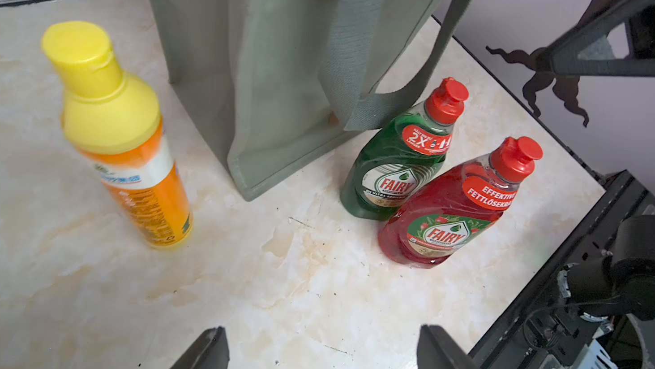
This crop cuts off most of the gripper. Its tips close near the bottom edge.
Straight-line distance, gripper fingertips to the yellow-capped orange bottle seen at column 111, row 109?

156 mm.

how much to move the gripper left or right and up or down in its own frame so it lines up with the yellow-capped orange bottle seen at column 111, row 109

113 mm to the left, 45 mm up.

